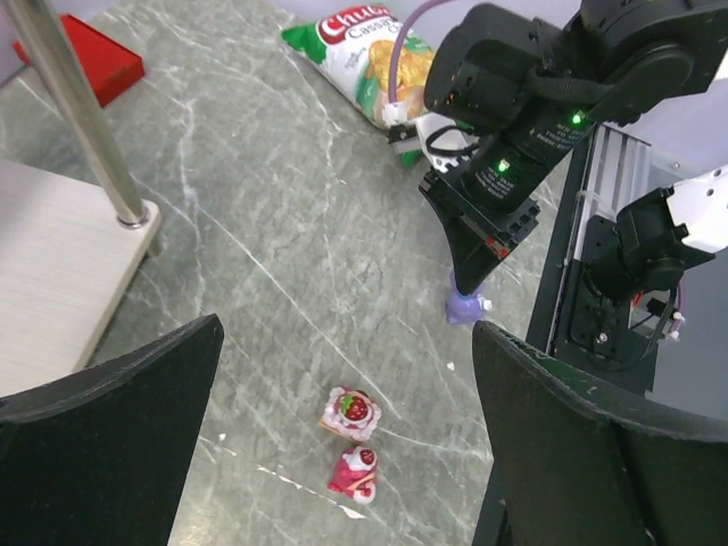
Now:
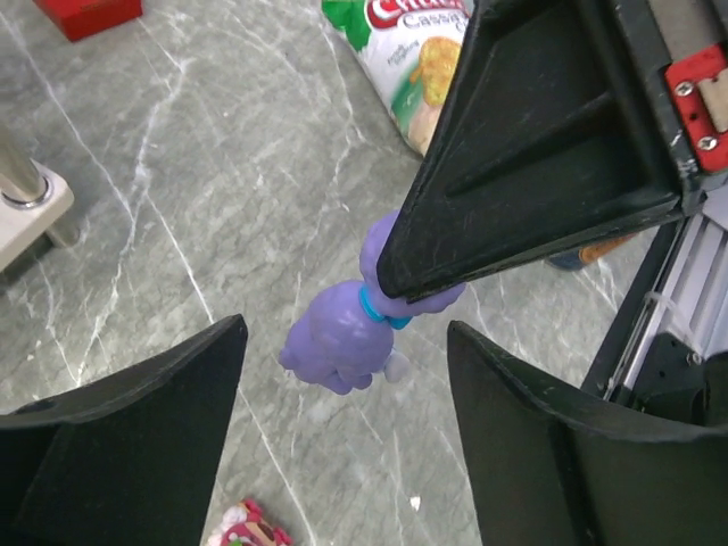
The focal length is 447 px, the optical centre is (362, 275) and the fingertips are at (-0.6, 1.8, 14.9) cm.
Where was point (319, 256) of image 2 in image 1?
[335, 220]
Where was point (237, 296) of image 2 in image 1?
[286, 261]
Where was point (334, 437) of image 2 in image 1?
[384, 337]
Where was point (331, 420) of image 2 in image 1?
[378, 327]
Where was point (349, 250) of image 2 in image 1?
[355, 211]
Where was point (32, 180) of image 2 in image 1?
[139, 204]
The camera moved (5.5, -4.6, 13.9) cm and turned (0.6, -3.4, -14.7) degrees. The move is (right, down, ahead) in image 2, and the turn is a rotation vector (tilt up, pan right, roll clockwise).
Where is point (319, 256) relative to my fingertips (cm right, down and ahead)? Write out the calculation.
Same point in image 1: (335, 220)
Lens distortion: small
With the camera's turn undone = (335, 220) rotated by (-0.6, 3.4, 14.7) degrees = (375, 223)
Shift in x = 375 - 319 = 56 px
Pixels from centre = 375 - 362 = 13 px
Depth = (focal length * move right - pixels from centre * move ahead) / shift = (447 * 5.5 - 13 * 13.9) / 56 = (2458.5 - 180.7) / 56 = 2277.8 / 56 = 40.7 cm
Right of the camera = (x - centre x) * depth / focal length = (319 - 362) * 40.7 / 447 = -3.9 cm
Down from the camera = (y - centre y) * depth / focal length = (256 - 275) * 40.7 / 447 = -1.7 cm
Offset = (right, down, depth) - fingertips = (-3.9, -1.7, 40.7) - (-0.6, 1.8, 14.9) = (-3.3, -3.5, 25.8) cm
Between the fingers? no
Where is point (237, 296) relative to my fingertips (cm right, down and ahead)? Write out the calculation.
Same point in image 1: (286, 261)
Lens distortion: small
With the camera's turn undone = (286, 261) rotated by (-0.6, 3.4, 14.7) degrees = (318, 250)
Shift in x = 318 - 237 = 81 px
Pixels from centre = 318 - 362 = -44 px
Depth = (focal length * move right - pixels from centre * move ahead) / shift = (447 * 5.5 - (-44) * 13.9) / 81 = (2458.5 - (-611.6)) / 81 = 3070.1 / 81 = 37.9 cm
Right of the camera = (x - centre x) * depth / focal length = (237 - 362) * 37.9 / 447 = -10.6 cm
Down from the camera = (y - centre y) * depth / focal length = (296 - 275) * 37.9 / 447 = 1.8 cm
Offset = (right, down, depth) - fingertips = (-10.6, 1.8, 37.9) - (-0.6, 1.8, 14.9) = (-10.0, 0.0, 23.0) cm
Between the fingers? no
